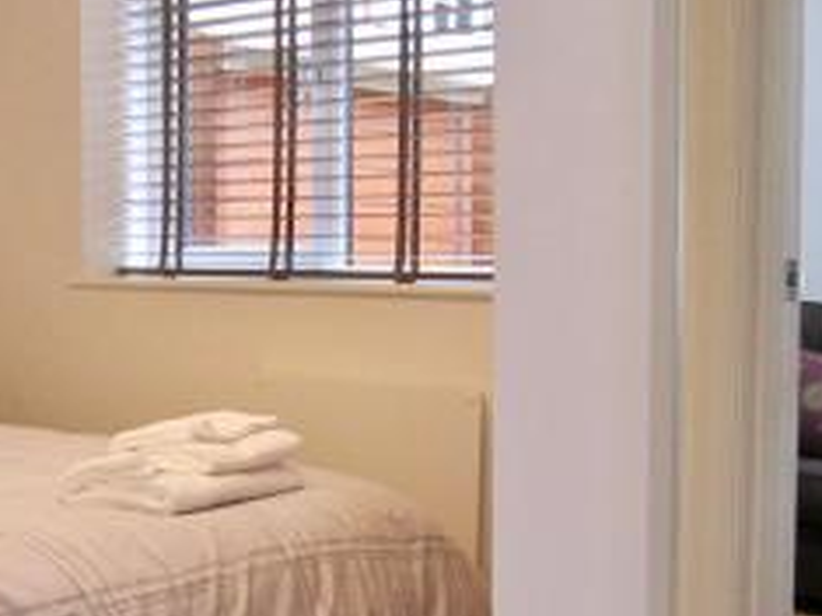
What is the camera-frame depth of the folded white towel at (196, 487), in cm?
242.6
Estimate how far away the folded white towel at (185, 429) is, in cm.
254.1
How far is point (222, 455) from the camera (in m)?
2.479
